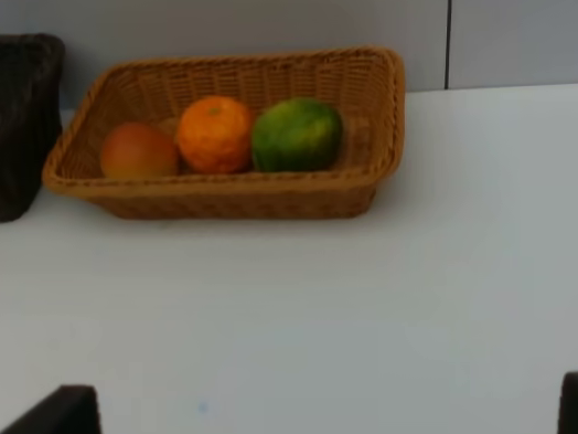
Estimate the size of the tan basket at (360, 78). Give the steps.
Physical size ~ 28.7 cm
Edges: (64, 133), (403, 133)
Apparent size = 403 - 64 = 339 px
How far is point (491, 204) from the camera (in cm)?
55.4
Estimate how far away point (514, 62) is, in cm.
65.0
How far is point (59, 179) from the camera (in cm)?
52.9
